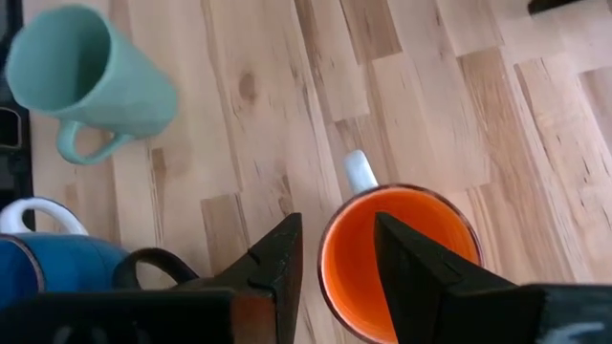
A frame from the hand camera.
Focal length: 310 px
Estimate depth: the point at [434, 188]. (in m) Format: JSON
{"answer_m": 0.27}

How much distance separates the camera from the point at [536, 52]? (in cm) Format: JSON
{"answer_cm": 27}

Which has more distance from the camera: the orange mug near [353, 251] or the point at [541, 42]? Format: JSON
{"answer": "point at [541, 42]"}

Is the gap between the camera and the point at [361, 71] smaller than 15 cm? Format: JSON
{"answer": false}

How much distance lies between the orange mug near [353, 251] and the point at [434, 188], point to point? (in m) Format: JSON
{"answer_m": 0.12}

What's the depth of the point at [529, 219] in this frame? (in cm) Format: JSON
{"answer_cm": 25}

